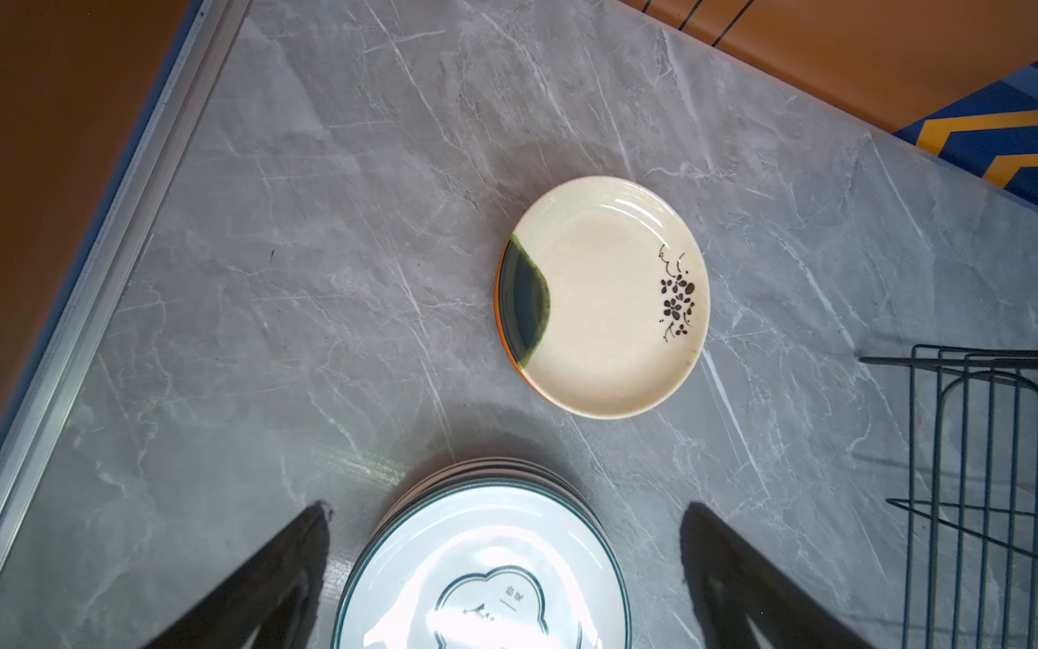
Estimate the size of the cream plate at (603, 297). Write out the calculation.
Real size ≈ 15.4 cm
Opposite edges: (550, 401), (656, 195)
Apparent size = sqrt((656 - 550)^2 + (401 - 195)^2) = 232 px
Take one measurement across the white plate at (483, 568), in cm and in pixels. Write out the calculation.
Real size ≈ 15.9 cm
Opposite edges: (356, 563), (615, 563)
Apparent size = 615 - 356 = 259 px
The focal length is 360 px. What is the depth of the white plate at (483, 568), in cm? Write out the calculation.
Depth = focal length * real size / apparent size = 360 * 15.9 / 259 = 22.1 cm
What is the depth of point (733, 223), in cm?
30.9
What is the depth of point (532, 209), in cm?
23.7
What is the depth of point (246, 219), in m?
0.258
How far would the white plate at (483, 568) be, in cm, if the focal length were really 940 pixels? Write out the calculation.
Depth = focal length * real size / apparent size = 940 * 15.9 / 259 = 57.7 cm
